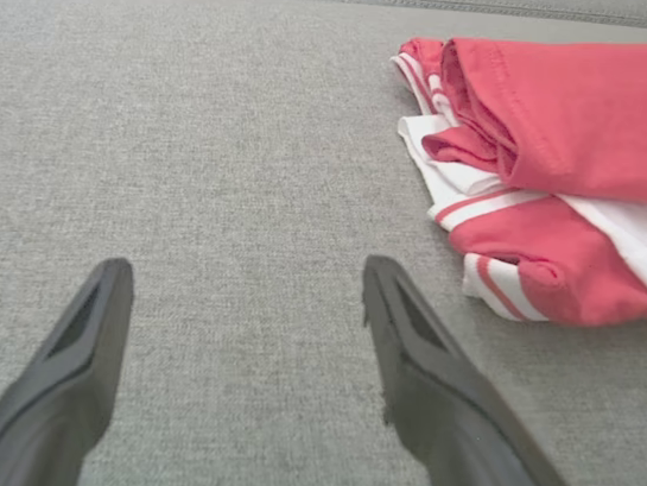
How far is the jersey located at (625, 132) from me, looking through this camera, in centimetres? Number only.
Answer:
21.3
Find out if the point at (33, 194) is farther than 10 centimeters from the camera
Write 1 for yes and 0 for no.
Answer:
1
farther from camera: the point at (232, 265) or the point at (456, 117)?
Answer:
point at (456, 117)
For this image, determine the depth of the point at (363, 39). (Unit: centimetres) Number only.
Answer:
33.4
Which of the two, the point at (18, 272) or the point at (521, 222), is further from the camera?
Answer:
point at (521, 222)
